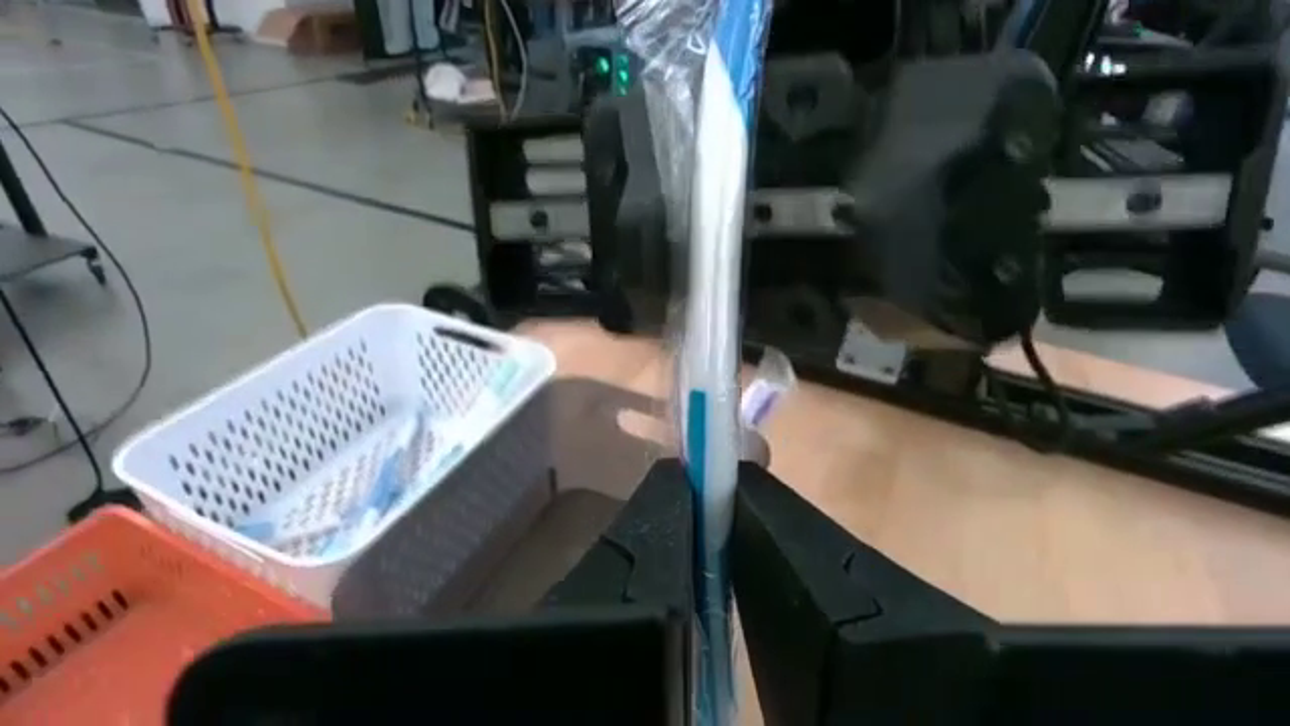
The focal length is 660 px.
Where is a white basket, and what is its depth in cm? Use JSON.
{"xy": [271, 452], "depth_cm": 38.3}
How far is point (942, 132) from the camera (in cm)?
13.2
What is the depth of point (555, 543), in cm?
38.2
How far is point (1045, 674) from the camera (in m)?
0.036
